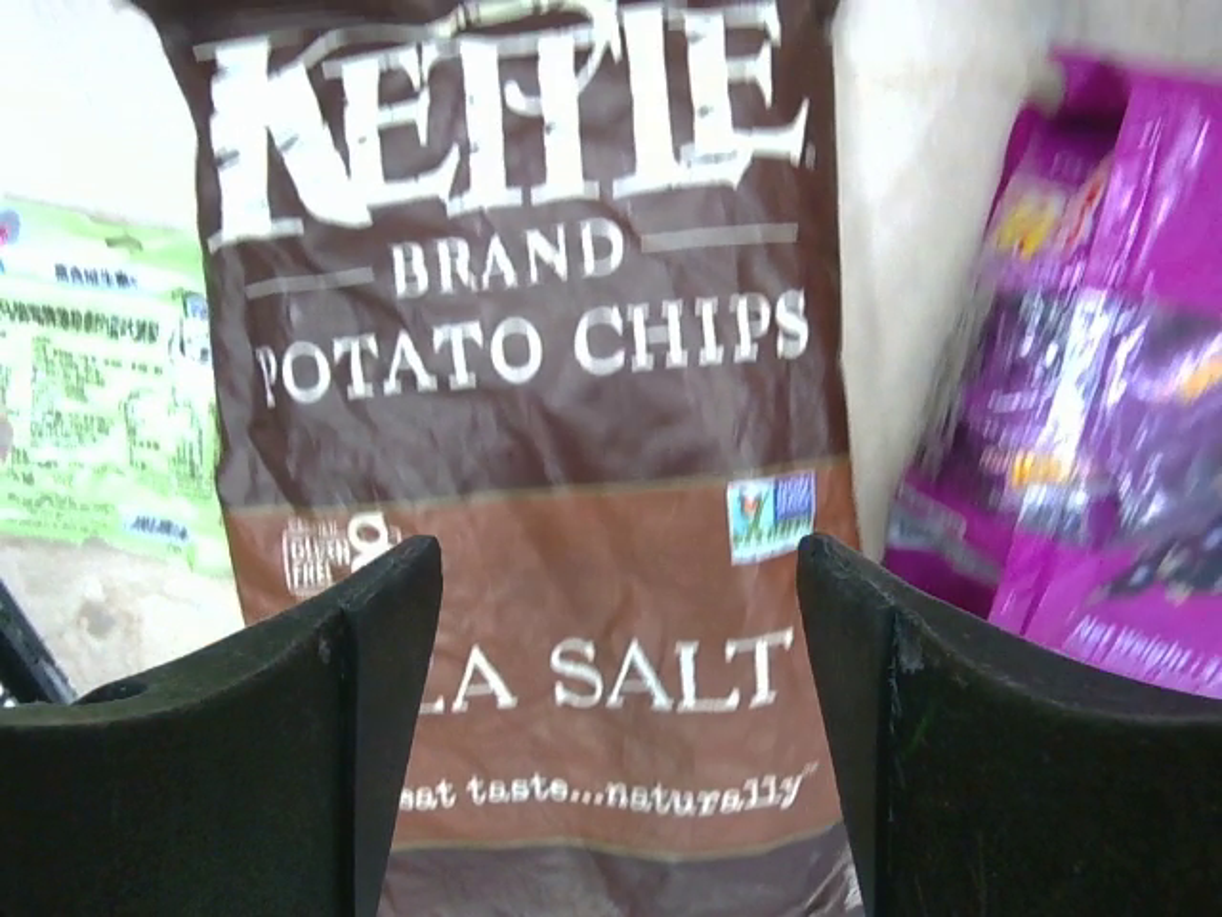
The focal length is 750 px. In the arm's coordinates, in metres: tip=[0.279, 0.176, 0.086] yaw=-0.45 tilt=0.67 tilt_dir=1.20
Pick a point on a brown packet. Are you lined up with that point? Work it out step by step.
Brown packet: pixel (524, 249)
Where the gripper would land if it went straight down: (627, 506)
Offset right in the image ≈ -0.024 m
Offset up in the image ≈ 0.059 m
Image right, in the arm's axes = (cos(yaw), sin(yaw)) = (cos(-0.45), sin(-0.45)) = (0.900, -0.435)
Image up, in the arm's axes = (-sin(yaw), cos(yaw)) = (0.435, 0.900)
Move = offset right × image right + offset up × image up = -0.024 × (0.900, -0.435) + 0.059 × (0.435, 0.900) = (0.004, 0.064) m
Goal = tip + move = (0.279, 0.176) + (0.004, 0.064) = (0.283, 0.240) m
Length of the move = √(0.004² + 0.064²) = 0.064 m
Lined up (within 0.02 m)? 0.064 ≥ 0.02, so no
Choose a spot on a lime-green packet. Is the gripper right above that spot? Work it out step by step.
Lime-green packet: pixel (107, 396)
Where the gripper would land if it went straight down: (627, 506)
Offset right in the image ≈ -0.154 m
Offset up in the image ≈ 0.021 m
Image right, in the arm's axes = (cos(yaw), sin(yaw)) = (cos(-0.45), sin(-0.45)) = (0.900, -0.435)
Image up, in the arm's axes = (-sin(yaw), cos(yaw)) = (0.435, 0.900)
Move = offset right × image right + offset up × image up = -0.154 × (0.900, -0.435) + 0.021 × (0.435, 0.900) = (-0.129, 0.086) m
Goal = tip + move = (0.279, 0.176) + (-0.129, 0.086) = (0.150, 0.262) m
Length of the move = √((-0.129)² + 0.086²) = 0.155 m
Lined up (within 0.02 m)? 0.155 ≥ 0.02, so no
